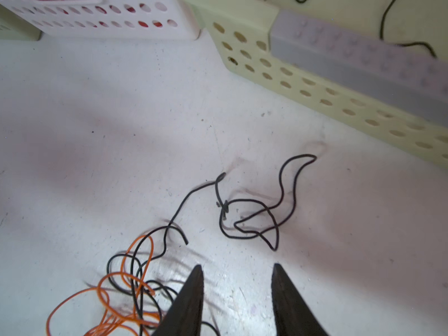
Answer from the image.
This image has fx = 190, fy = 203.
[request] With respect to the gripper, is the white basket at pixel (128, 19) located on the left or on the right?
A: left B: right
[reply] A: left
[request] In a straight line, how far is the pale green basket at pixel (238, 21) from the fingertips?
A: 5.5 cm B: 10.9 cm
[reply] B: 10.9 cm
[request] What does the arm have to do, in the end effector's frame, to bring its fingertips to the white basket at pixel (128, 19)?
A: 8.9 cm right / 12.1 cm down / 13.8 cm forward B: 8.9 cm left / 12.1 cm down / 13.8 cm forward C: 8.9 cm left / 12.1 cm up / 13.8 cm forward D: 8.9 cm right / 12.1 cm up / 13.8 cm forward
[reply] C: 8.9 cm left / 12.1 cm up / 13.8 cm forward
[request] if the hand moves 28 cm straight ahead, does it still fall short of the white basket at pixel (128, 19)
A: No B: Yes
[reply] A: No
